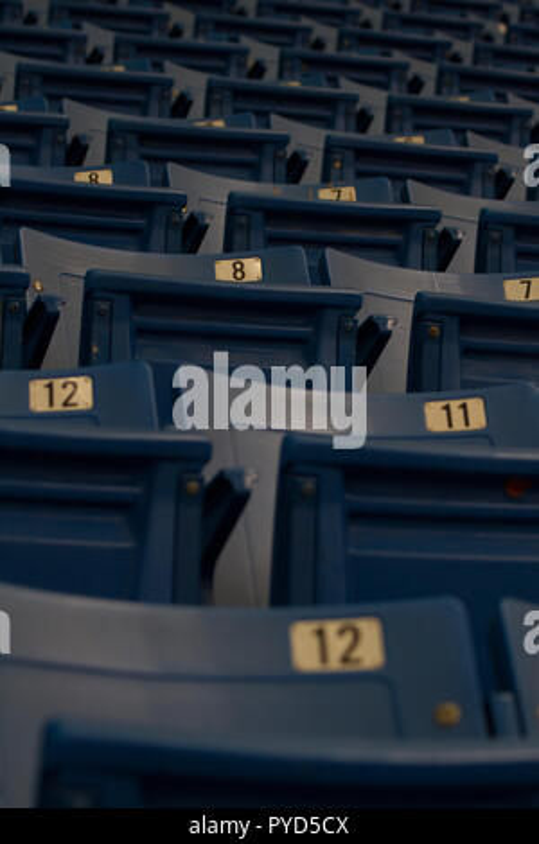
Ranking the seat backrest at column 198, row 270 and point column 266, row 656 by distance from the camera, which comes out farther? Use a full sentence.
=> Comparing point column 266, row 656 and the seat backrest at column 198, row 270, the more distant object is the seat backrest at column 198, row 270.
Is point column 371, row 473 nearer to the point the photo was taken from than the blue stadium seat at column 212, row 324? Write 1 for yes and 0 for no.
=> 1
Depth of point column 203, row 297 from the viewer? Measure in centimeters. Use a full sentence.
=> The range from the camera to point column 203, row 297 is 274.0 centimeters.
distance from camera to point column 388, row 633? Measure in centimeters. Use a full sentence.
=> The camera sees point column 388, row 633 at a depth of 185.6 centimeters.
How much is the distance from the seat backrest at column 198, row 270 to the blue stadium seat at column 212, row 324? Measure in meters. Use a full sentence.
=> Between the seat backrest at column 198, row 270 and the blue stadium seat at column 212, row 324, the distance is 0.269 meters.
